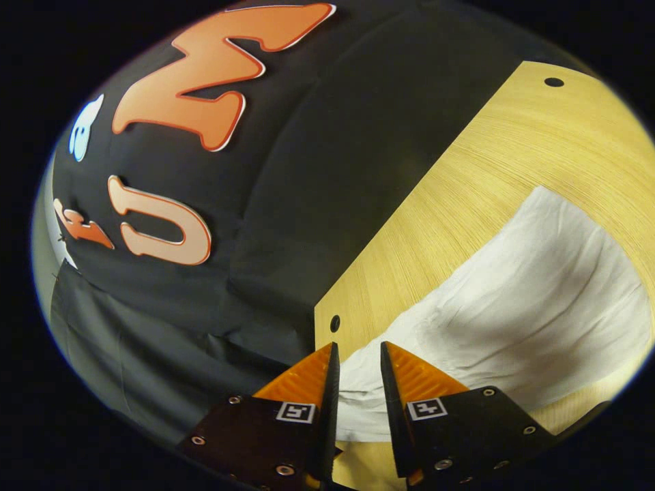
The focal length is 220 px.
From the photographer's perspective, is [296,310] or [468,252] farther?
[296,310]

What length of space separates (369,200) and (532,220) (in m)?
0.315

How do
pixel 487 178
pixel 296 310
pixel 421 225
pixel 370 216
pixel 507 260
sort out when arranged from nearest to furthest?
pixel 507 260 < pixel 487 178 < pixel 421 225 < pixel 370 216 < pixel 296 310

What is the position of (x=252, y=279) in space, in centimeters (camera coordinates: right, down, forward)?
(-21.9, 10.9, 60.3)

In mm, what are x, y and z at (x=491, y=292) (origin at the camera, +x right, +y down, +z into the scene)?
(175, 58, 181)

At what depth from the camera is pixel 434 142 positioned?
332mm

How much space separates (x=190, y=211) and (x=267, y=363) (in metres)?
0.682

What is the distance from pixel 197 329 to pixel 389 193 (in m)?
0.810

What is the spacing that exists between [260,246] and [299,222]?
127mm

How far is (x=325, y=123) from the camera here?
0.978 ft

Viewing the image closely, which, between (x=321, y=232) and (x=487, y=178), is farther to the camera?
(x=321, y=232)

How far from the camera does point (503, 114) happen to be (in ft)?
0.740

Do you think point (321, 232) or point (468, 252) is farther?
point (321, 232)

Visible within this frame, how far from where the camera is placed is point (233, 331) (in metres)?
0.677

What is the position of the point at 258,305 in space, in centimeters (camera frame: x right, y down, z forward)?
(-21.9, 20.9, 64.0)

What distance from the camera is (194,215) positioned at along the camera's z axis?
0.409 meters

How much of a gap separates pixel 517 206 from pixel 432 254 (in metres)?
0.165

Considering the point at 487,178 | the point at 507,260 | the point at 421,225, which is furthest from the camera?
the point at 421,225

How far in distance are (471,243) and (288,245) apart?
0.391 metres

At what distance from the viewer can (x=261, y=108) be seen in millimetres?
262

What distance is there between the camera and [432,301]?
10.51 inches

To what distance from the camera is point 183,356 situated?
59.4cm

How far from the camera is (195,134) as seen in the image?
269 millimetres
